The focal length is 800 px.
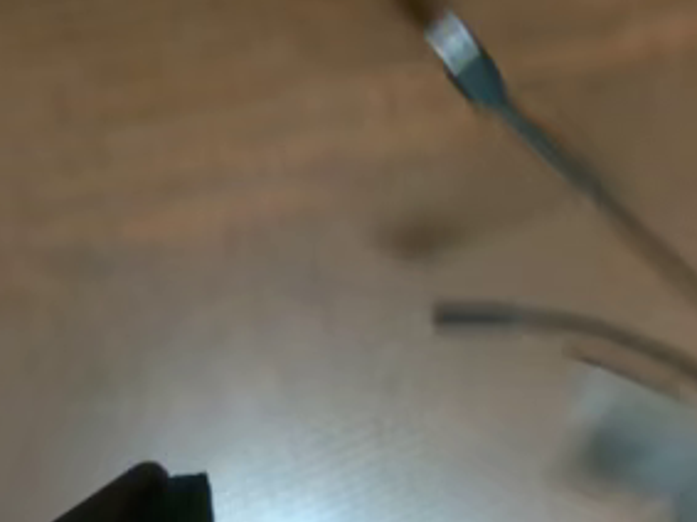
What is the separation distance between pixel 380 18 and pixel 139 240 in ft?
0.383

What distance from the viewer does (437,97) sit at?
29.8 cm

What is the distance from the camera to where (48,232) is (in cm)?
27.8

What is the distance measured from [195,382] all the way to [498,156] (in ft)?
0.454

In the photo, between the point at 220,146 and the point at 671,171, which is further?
the point at 671,171

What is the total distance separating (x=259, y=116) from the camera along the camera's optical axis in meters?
0.287

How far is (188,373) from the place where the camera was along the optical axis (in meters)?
0.289

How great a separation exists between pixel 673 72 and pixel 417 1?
11.2 cm

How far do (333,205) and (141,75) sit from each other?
79 mm

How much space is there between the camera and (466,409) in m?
0.307

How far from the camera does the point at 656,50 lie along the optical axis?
31.2 cm

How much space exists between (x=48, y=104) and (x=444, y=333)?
0.522ft

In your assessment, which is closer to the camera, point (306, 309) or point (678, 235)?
point (306, 309)

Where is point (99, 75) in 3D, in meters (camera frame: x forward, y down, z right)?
(0.278, -0.063, -0.083)

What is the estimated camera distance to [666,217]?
31.7 centimetres

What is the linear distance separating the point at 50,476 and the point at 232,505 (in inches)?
2.40

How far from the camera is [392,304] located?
300 mm

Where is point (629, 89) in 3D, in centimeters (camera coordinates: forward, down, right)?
(31.1, -6.9, 11.4)

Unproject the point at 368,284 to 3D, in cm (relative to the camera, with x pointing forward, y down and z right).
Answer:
(29.7, 0.8, 0.8)

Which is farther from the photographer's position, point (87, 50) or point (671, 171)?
point (671, 171)

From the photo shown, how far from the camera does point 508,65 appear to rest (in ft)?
0.990
